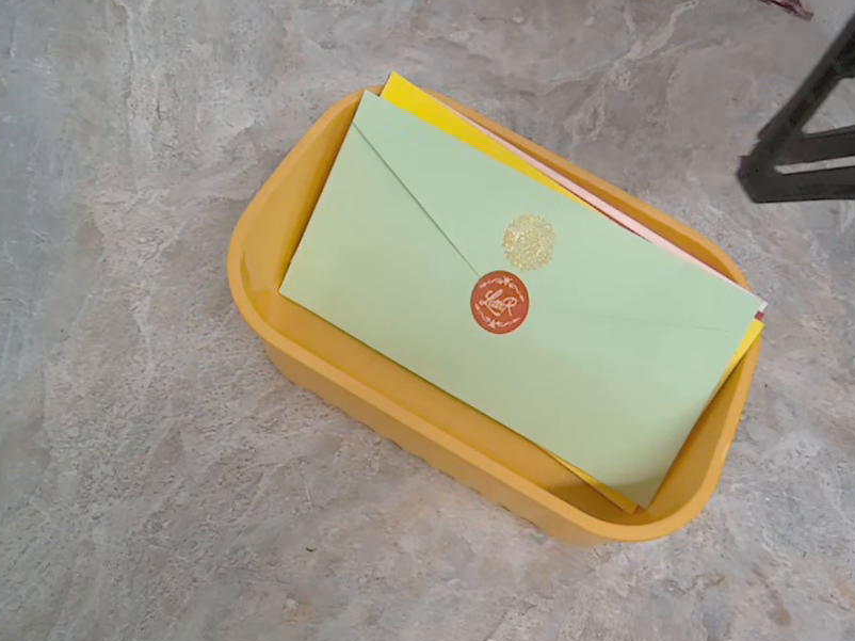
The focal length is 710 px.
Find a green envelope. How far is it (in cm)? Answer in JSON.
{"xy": [589, 351], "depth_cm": 34.8}
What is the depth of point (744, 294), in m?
0.329
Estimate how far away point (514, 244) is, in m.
0.346
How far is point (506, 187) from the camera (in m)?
0.342
